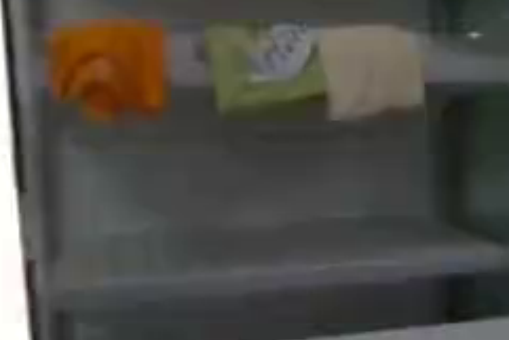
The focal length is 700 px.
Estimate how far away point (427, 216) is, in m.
1.701
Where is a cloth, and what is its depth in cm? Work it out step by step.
Position in the image: (106, 55)
Opposite edges: (49, 71), (165, 71)
Size in the image = 165 − 49 = 116 px
Actual size ≈ 18.2 cm
Depth = focal length × actual size ÷ size in the image = 700 × 18.2 ÷ 116 = 109.8 cm
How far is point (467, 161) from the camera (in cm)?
159.2
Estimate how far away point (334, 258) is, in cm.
131.6
